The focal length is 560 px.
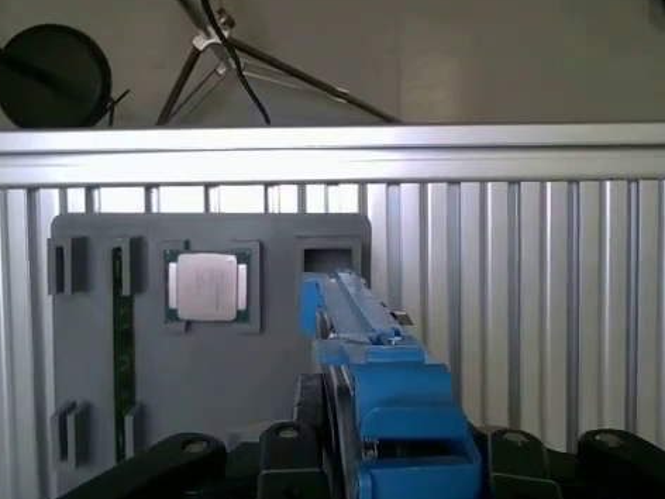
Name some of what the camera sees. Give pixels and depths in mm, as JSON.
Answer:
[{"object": "disk", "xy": [378, 419], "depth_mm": 112}]

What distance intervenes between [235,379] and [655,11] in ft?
4.107

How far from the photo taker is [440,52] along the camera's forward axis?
1.153 meters

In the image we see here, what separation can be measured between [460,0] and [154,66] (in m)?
0.651

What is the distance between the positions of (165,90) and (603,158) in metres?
0.947

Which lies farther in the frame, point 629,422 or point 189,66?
point 189,66

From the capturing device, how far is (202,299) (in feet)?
1.133

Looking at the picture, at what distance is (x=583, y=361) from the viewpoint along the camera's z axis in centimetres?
38.1

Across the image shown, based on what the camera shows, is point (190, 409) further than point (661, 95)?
No

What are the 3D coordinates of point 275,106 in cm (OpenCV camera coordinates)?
(-11.6, -29.0, 111.6)

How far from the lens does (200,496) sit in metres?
0.105

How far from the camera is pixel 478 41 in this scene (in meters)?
1.157

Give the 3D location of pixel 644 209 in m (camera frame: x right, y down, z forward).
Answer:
(0.209, -0.027, 0.378)

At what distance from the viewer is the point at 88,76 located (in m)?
1.081

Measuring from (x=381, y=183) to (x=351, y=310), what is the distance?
0.665ft

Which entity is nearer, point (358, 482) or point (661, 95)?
point (358, 482)

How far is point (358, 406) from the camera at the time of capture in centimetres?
11.7

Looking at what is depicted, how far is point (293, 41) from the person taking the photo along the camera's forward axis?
113.3 centimetres
